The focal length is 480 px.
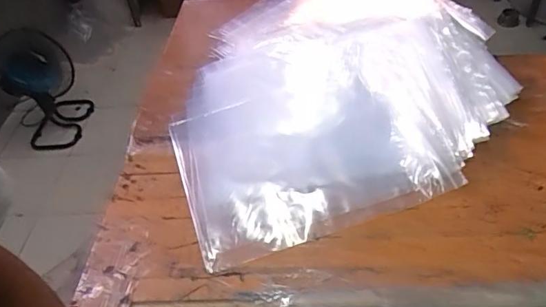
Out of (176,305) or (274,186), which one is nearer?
(176,305)

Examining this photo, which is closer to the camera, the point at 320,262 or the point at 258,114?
the point at 320,262

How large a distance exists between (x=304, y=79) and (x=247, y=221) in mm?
264

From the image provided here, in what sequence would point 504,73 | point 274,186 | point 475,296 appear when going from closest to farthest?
1. point 475,296
2. point 274,186
3. point 504,73

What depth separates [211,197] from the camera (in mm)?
666

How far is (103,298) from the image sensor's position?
586 millimetres

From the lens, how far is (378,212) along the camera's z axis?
0.630 meters

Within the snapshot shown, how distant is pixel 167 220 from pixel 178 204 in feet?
0.093

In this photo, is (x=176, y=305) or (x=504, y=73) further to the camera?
(x=504, y=73)

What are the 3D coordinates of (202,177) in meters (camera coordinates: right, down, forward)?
(-0.100, 0.033, 0.693)

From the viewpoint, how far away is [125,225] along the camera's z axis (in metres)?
0.649

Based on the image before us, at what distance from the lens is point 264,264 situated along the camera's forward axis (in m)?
0.591

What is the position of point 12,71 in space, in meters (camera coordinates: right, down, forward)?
(-0.902, -0.286, 1.722)

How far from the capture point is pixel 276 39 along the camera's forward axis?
0.868m

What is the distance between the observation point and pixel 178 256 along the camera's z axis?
0.613m

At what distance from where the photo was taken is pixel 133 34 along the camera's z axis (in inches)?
85.75

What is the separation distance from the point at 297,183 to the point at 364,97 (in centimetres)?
18.9

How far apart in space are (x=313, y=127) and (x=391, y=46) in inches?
7.84

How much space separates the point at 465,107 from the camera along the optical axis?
27.19 inches

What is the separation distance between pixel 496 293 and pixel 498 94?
32.8 centimetres

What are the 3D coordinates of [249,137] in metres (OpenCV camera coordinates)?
(-0.035, -0.025, 0.742)

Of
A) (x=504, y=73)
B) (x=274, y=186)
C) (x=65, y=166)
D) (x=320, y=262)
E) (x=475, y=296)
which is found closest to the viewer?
(x=475, y=296)

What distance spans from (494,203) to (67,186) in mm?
1591
